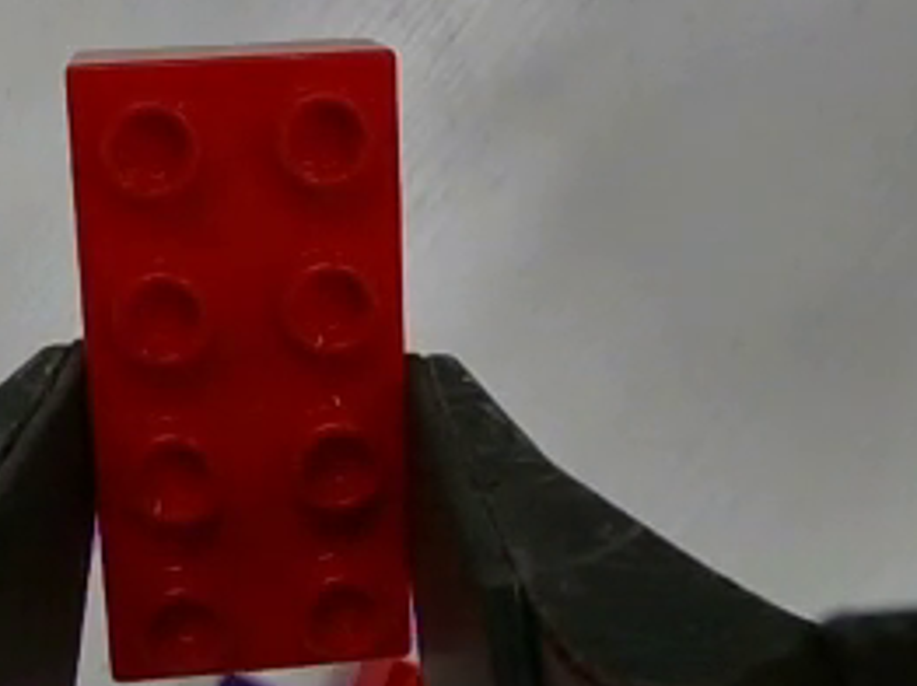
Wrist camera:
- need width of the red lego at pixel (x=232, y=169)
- Around 30mm across.
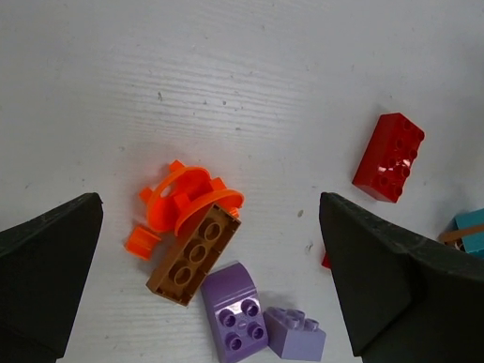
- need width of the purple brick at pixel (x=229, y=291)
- Around 33mm across.
